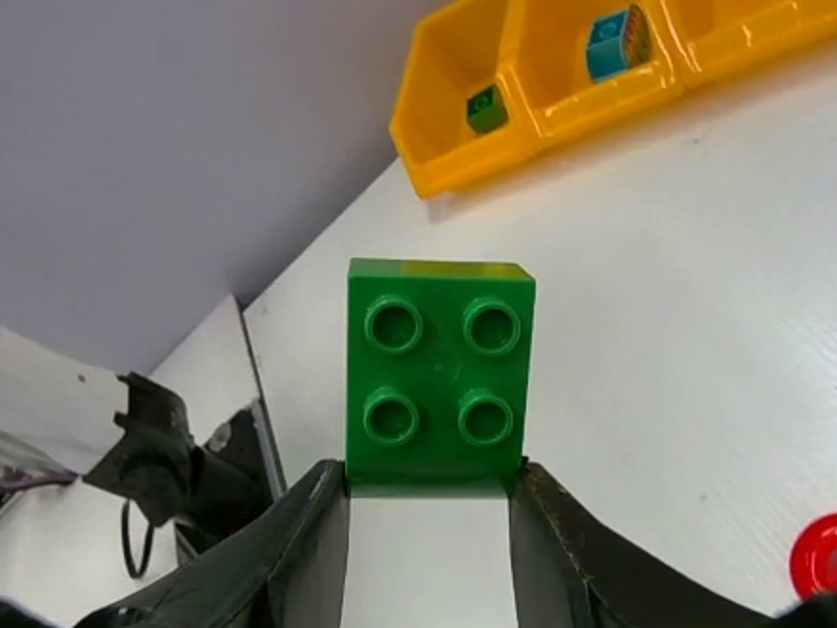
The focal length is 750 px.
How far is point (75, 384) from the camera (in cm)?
50.8
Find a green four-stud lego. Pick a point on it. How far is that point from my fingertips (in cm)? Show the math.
Where the fingertips would meet: at (428, 476), depth ≈ 14.9 cm
Green four-stud lego: at (441, 375), depth ≈ 12.9 cm
Forward = object depth - fingertip depth = 12.9 - 14.9 = -2.0 cm
Right of the fingertips ≈ 0.2 cm
Down from the fingertips ≈ -2.0 cm
Total distance = sqrt(forward^2 + right^2 + down^2) = sqrt((-2.0)^2 + 0.2^2 + (-2.0)^2) = 2.8 cm
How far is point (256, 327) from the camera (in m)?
0.79
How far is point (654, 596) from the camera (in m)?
0.08
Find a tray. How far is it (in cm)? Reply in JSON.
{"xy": [666, 12], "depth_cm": 49.5}
